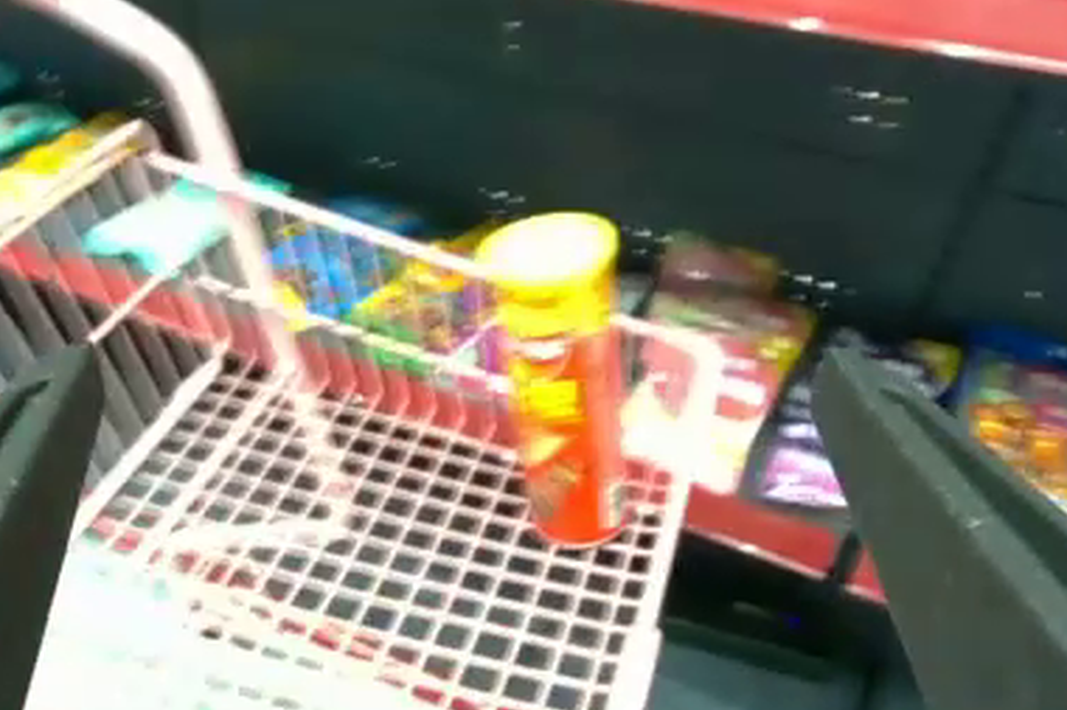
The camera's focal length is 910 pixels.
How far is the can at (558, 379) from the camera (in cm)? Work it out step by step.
Physical size ~ 6.1 cm
Edge pixels: (511, 382), (621, 377)
Size in pixels = sqrt((621 - 511)**2 + (382 - 377)**2) = 110 px
Distance from the camera = focal length * physical size / size in pixels = 910 * 6.1 / 110 = 50.5 cm
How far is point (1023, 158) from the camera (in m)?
0.759
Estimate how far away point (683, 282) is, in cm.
95.5
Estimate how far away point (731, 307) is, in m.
0.918
